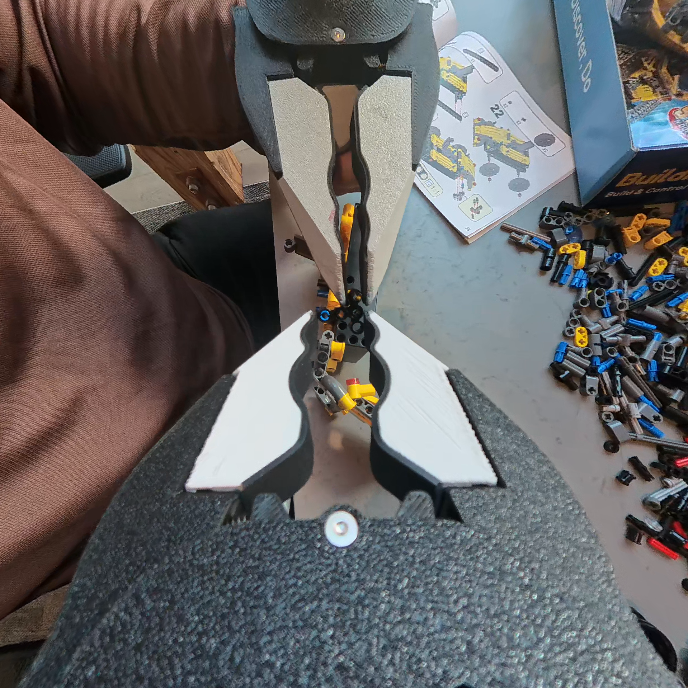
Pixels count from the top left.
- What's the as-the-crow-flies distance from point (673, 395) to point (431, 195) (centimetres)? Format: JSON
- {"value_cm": 23.4}
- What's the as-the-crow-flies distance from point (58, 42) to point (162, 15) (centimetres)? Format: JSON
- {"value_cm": 9.2}
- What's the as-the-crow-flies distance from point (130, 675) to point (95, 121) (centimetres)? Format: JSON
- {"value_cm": 38.2}
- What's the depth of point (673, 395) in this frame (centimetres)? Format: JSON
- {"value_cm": 20.1}
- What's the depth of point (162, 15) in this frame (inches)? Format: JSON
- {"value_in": 7.9}
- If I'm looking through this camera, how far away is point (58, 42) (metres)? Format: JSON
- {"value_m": 0.219}
